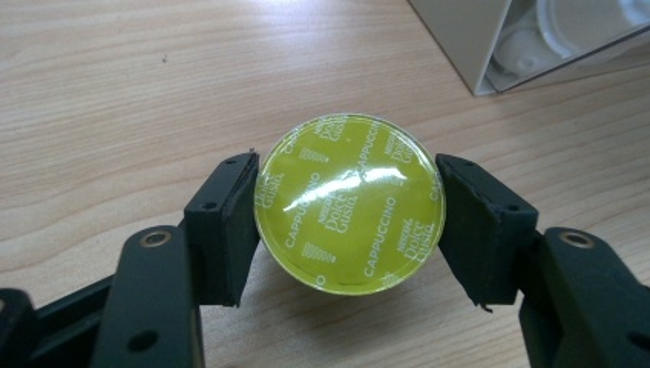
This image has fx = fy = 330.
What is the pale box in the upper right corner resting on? It is resting on the light wood-grain surface.
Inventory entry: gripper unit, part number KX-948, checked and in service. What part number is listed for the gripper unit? The part number listed is KX-948.
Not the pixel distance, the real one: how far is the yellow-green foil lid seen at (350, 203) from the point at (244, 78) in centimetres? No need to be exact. 12
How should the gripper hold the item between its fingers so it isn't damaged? Grip it gently by the sides, without crushing it or piercing the foil top.
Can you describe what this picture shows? A black two-fingered gripper holds a round pod with a shiny green top above a light wooden surface, with part of a pale box at the upper right.
